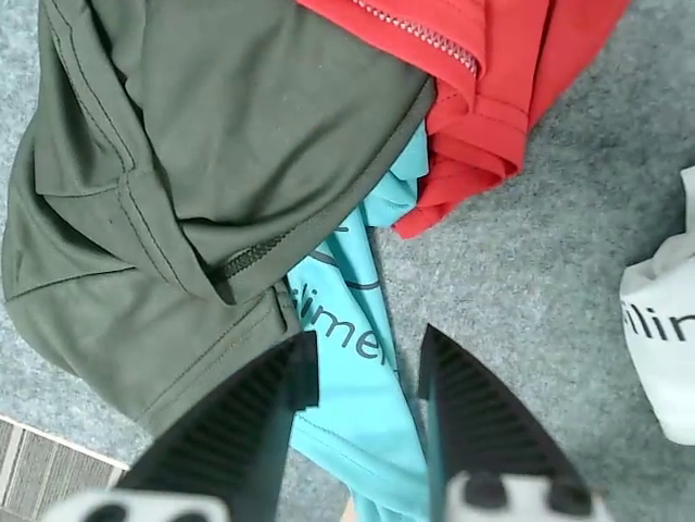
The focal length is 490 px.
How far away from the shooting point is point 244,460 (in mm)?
88

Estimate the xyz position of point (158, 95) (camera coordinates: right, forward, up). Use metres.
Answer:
(-0.061, 0.160, 0.054)

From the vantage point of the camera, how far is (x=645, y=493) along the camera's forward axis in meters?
0.241

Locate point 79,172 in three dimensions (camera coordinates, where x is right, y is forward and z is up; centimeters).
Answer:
(-9.7, 18.0, 3.3)

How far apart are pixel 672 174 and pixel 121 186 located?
8.55 inches

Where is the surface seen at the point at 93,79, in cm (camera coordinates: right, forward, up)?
(-8.6, 16.9, 6.2)

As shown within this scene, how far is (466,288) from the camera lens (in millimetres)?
223

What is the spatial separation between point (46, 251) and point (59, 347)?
0.043 meters

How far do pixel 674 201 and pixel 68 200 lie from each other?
243 millimetres

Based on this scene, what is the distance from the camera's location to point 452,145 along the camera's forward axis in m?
0.184

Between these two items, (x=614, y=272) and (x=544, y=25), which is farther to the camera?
(x=614, y=272)

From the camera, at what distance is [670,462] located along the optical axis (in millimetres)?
238

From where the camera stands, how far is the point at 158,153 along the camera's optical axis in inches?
6.66

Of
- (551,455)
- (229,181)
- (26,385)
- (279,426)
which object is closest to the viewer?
(551,455)

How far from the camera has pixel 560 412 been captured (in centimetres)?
23.4

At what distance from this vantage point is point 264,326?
0.673ft

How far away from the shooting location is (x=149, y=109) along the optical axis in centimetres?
16.2

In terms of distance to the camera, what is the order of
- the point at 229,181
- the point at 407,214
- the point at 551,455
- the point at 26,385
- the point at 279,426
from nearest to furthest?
1. the point at 551,455
2. the point at 279,426
3. the point at 229,181
4. the point at 407,214
5. the point at 26,385

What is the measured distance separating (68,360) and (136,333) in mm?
33

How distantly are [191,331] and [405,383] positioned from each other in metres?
0.103

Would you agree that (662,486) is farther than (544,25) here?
Yes

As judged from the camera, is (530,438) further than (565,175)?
No

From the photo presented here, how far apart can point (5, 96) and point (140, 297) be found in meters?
0.106
